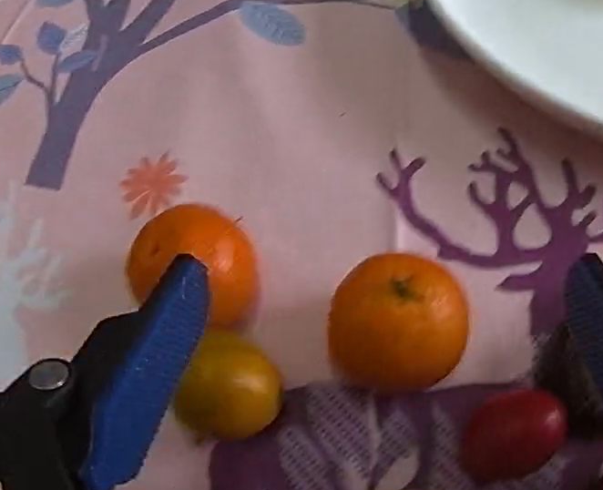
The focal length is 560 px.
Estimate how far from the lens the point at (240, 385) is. 16.7 cm
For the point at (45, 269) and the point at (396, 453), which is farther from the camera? The point at (45, 269)
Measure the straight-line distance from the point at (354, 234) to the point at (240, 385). 7.7 cm
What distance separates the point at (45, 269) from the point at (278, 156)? 11.4 cm
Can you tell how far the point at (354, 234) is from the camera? 21.4 cm
